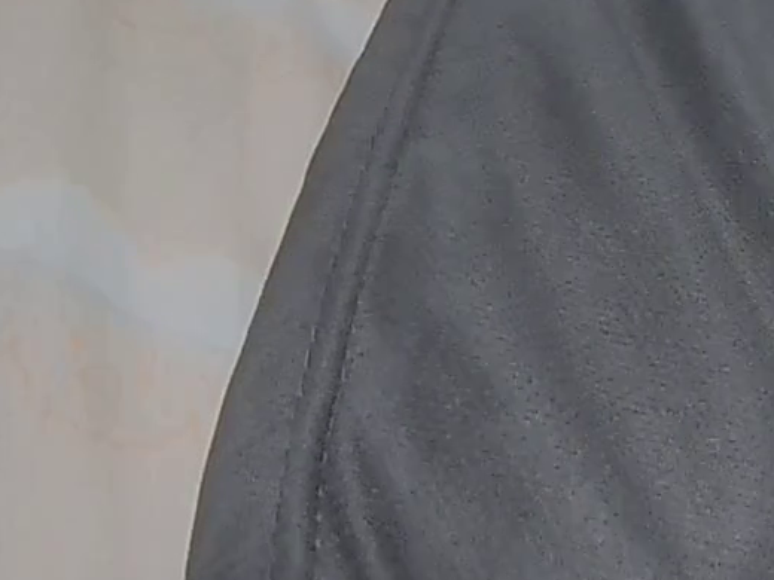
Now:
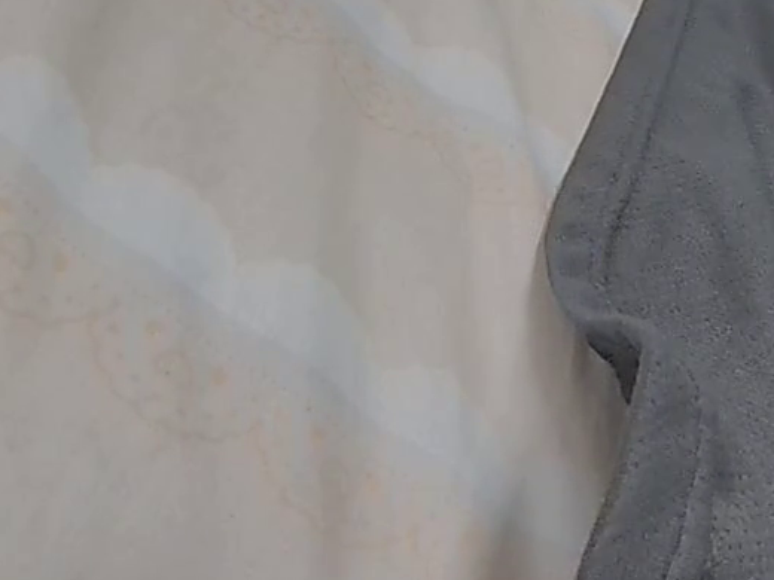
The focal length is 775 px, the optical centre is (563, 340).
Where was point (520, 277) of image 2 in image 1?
[305, 145]
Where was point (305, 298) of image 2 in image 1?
[62, 206]
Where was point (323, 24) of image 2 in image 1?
out of view
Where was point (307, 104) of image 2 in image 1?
[58, 23]
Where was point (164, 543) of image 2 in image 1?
out of view
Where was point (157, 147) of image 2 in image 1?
out of view
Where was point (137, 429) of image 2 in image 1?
out of view
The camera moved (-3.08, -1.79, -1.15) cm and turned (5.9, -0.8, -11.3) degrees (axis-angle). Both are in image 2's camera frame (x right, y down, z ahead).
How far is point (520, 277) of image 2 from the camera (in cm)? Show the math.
Same point in image 1: (305, 145)
Lens distortion: too large to triangulate
Depth ≈ 15.3 cm
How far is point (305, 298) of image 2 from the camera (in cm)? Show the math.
Same point in image 1: (62, 206)
Lens distortion: too large to triangulate
Depth ≈ 12.4 cm
